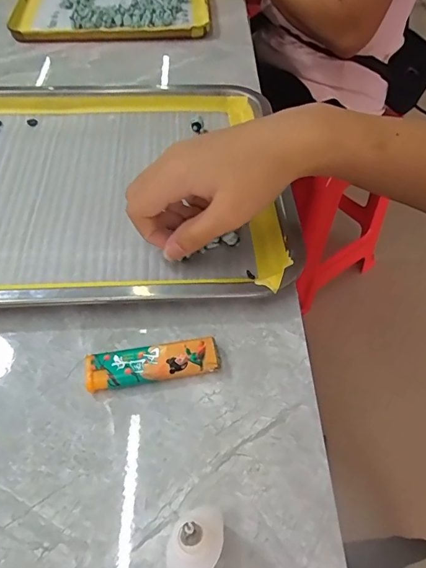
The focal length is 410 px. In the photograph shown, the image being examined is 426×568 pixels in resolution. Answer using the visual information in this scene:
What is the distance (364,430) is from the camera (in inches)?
45.65

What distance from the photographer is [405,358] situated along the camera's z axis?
110.2cm

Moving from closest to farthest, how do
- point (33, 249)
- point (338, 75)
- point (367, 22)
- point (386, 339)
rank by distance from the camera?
point (33, 249), point (367, 22), point (338, 75), point (386, 339)

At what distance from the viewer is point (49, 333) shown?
0.262 m

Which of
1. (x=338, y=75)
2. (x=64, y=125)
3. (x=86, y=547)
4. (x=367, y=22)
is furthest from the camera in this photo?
(x=338, y=75)

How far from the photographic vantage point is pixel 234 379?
0.245 meters

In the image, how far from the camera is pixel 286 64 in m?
0.775

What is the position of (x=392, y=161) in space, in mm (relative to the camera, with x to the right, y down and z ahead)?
(112, -76, 258)

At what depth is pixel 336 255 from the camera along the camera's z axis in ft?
3.582

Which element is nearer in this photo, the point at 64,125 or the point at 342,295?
the point at 64,125

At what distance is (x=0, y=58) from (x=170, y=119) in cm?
23.4

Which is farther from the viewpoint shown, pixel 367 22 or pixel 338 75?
pixel 338 75

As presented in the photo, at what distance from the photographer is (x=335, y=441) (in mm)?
1176

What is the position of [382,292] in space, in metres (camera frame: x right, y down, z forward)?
(0.448, 0.024, 1.074)

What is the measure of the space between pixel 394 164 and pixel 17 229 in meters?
0.272

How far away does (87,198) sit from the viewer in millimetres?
343

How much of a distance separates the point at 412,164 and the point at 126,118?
0.888ft

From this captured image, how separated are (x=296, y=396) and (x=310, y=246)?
2.907 feet

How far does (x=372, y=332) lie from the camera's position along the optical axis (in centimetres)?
112.1

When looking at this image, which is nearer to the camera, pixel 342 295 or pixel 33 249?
pixel 33 249

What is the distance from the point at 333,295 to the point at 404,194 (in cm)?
87.2

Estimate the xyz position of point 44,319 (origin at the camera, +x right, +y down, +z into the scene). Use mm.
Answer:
(-111, 24, 268)

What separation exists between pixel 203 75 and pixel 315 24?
24.9 centimetres
